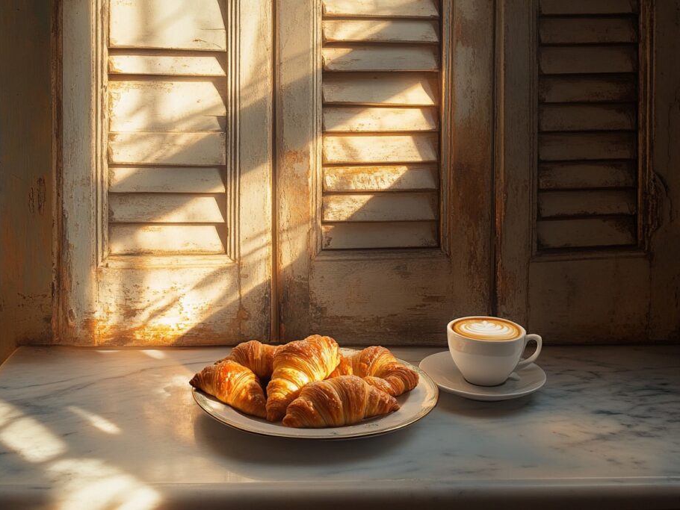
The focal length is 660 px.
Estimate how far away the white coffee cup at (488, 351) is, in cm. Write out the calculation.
Edge pixels: (448, 346), (542, 346)
True size ≈ 14.8 cm
Size in pixels = 542 − 448 = 94 px
Distance from the camera = focal length × true size / size in pixels = 660 × 14.8 / 94 = 103.9 cm
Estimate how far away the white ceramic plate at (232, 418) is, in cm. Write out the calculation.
Edge pixels: (211, 416), (437, 387)
True size ≈ 31.2 cm
Size in pixels = √((437 − 211)² + (416 − 387)²) = 228 px
Distance from the camera = focal length × true size / size in pixels = 660 × 31.2 / 228 = 90.3 cm
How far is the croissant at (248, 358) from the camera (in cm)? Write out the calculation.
Edge pixels: (223, 359), (272, 372)
True size ≈ 8.0 cm
Size in pixels = √((272 − 223)² + (372 − 359)²) = 51 px
Distance from the camera = focal length × true size / size in pixels = 660 × 8.0 / 51 = 103.5 cm
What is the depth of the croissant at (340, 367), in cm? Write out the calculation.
Edge pixels: (330, 374), (352, 373)
True size ≈ 3.5 cm
Size in pixels = √((352 − 330)² + (374 − 373)²) = 22 px
Distance from the camera = focal length × true size / size in pixels = 660 × 3.5 / 22 = 105.0 cm
